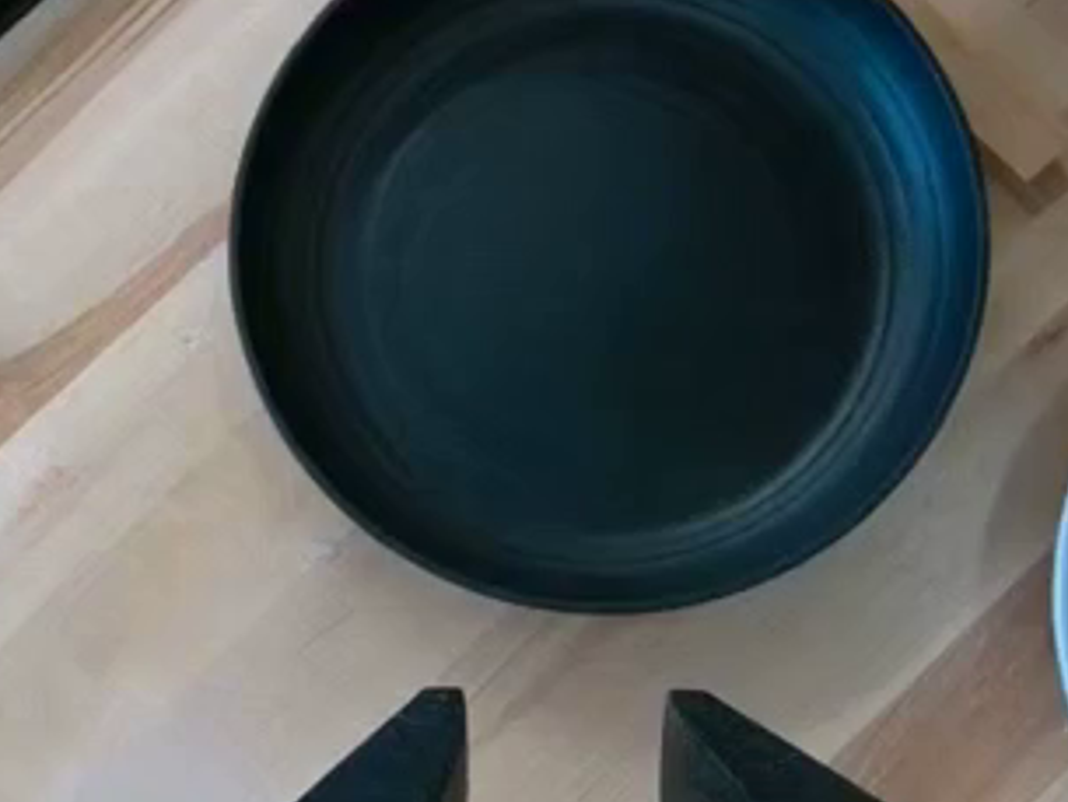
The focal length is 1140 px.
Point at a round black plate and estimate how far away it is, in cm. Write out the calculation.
Pixel: (611, 239)
Opposite edges: (232, 259), (985, 259)
Apparent size = 985 − 232 = 753 px
Real size ≈ 19.6 cm
Distance = focal length × real size / apparent size = 1140 × 19.6 / 753 = 29.7 cm
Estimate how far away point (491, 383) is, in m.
0.312
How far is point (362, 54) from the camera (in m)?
0.313
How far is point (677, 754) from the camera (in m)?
0.097
